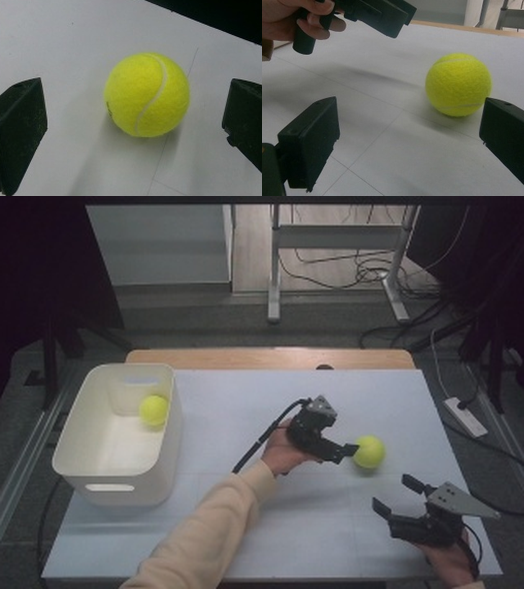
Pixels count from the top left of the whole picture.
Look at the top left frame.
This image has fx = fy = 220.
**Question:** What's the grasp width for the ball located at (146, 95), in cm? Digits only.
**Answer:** 6.3

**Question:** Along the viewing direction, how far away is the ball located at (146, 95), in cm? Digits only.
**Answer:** 14.8

